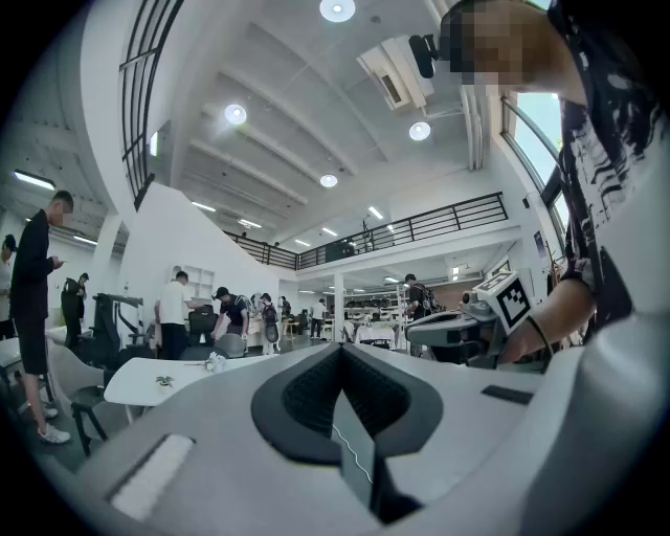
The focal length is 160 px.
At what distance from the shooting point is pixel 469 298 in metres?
0.208

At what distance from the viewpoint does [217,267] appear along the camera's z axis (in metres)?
3.337

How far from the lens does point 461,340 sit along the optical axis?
6.39 inches

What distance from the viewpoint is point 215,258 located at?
10.913 ft

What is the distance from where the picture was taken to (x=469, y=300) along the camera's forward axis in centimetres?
20.6

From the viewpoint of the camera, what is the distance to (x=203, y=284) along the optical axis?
3002 mm

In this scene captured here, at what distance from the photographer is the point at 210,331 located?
2.224 m

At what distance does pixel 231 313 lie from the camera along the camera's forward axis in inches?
101.40

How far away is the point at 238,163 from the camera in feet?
15.306
